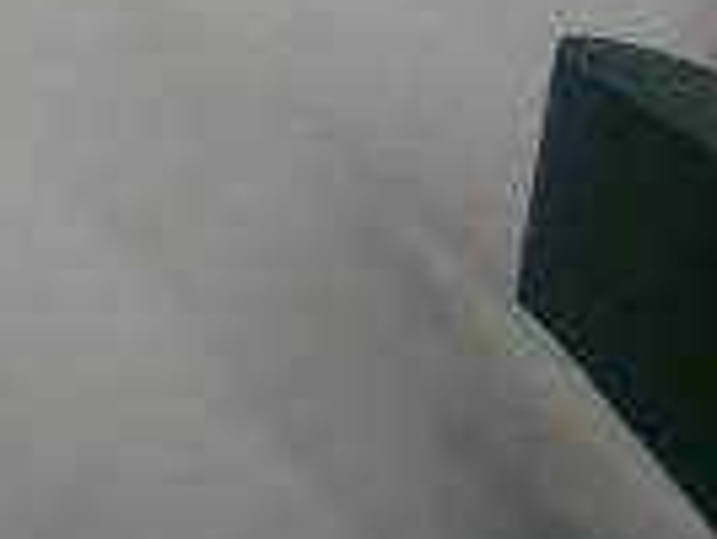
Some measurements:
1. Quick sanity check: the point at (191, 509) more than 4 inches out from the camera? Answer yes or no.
Yes.
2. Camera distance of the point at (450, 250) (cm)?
14 centimeters.
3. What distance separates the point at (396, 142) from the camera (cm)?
14 centimeters.
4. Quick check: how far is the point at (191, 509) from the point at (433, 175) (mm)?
47 millimeters.
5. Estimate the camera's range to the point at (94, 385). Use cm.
14 centimeters.
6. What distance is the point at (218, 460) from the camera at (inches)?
5 inches.
